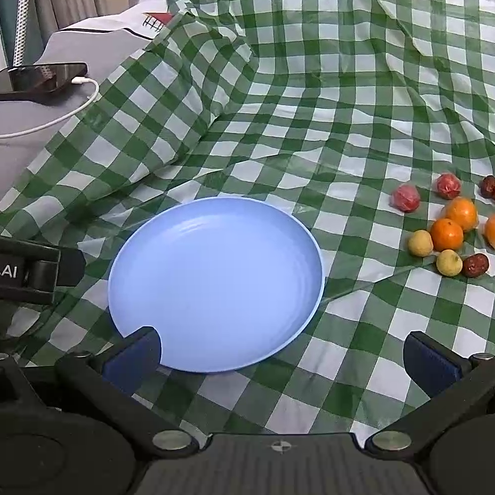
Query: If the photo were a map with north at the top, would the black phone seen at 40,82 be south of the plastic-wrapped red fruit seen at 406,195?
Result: No.
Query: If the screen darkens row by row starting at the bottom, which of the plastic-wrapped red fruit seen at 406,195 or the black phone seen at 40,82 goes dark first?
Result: The plastic-wrapped red fruit.
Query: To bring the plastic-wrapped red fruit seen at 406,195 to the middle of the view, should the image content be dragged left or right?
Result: Left.
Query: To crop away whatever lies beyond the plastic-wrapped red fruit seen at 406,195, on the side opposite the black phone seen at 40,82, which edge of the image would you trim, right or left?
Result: Right.
